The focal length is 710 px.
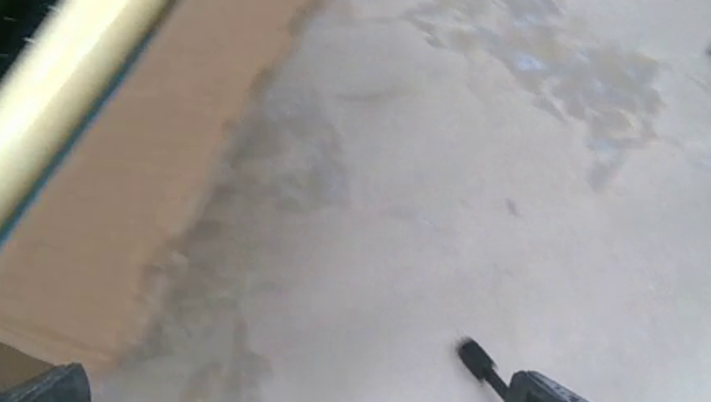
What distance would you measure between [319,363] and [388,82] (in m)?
0.186

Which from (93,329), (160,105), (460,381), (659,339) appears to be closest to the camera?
(93,329)

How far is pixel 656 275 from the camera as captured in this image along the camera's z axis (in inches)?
16.16

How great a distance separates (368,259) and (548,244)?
0.348 feet

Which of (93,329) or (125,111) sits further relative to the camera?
(125,111)

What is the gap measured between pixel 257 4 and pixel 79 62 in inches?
2.93

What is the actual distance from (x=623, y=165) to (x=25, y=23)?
34.1cm

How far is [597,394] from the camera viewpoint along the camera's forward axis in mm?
372

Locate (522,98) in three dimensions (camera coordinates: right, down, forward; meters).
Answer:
(0.105, -0.064, 0.458)

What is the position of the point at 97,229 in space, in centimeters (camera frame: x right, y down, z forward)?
(-8.4, 0.9, 22.7)

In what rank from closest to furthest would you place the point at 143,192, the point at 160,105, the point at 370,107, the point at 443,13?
the point at 143,192, the point at 160,105, the point at 370,107, the point at 443,13

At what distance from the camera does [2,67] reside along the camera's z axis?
0.944 ft

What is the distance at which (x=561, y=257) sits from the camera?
0.408 m

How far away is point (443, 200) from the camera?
16.38 inches

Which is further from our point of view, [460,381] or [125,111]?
[460,381]

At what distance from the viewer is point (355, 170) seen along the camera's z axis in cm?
41.8

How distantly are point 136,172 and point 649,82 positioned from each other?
36.4cm

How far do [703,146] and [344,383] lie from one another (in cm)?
27.8

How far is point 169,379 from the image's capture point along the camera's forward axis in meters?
0.348

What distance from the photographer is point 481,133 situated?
442mm

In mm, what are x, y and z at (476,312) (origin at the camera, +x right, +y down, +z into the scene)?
(66, 62, 386)

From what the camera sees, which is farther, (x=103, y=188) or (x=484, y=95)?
(x=484, y=95)

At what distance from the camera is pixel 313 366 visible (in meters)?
0.360
